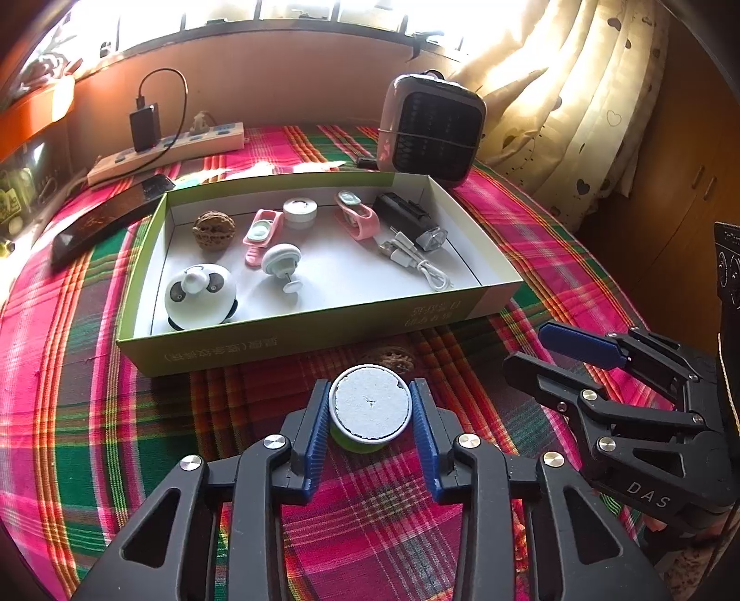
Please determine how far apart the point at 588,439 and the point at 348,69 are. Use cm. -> Approximately 60.3 cm
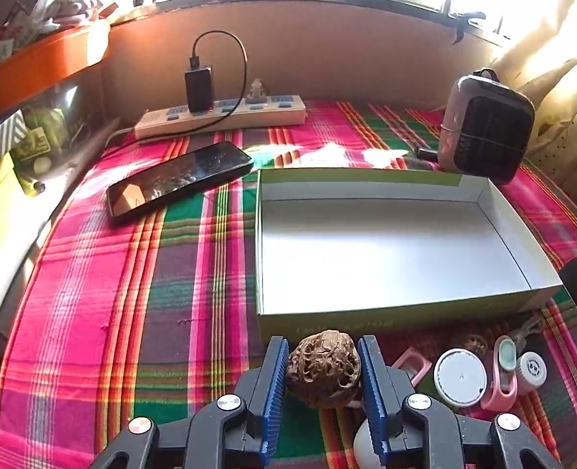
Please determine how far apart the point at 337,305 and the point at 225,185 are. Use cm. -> Approximately 17.5 cm
